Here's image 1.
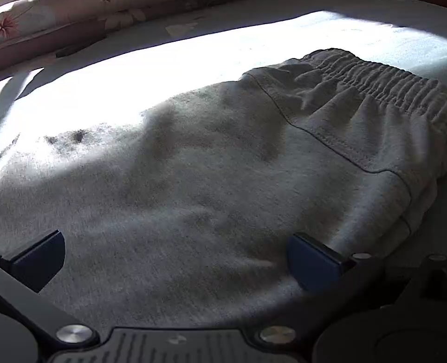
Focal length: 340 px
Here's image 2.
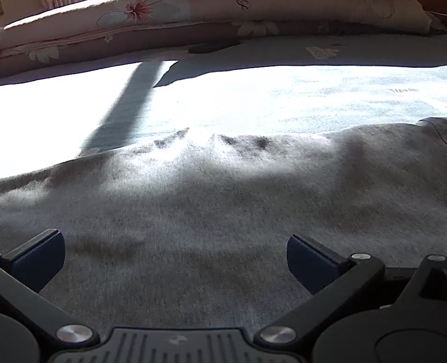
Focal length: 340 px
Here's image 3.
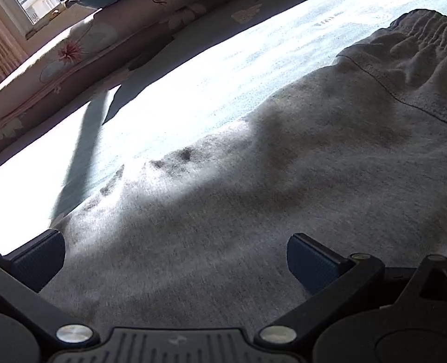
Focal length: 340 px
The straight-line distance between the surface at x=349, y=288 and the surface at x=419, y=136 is 136 mm.
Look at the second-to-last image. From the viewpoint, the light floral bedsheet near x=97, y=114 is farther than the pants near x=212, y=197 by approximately 239 mm.
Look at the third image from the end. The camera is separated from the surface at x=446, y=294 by 74 mm.
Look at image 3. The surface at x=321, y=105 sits 236 mm from the camera.
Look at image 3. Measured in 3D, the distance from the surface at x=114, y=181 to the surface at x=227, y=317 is 221 mm.
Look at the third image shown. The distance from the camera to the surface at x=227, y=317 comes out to 162 mm.
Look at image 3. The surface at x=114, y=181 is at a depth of 339 mm.
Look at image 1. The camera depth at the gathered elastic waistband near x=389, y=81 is 201 mm.
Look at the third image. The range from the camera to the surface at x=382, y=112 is 199 mm.
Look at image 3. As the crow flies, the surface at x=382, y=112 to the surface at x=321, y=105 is 49 mm.
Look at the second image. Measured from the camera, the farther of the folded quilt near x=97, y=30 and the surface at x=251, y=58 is the folded quilt near x=97, y=30.
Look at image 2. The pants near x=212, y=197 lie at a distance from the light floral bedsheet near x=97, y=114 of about 321 mm.
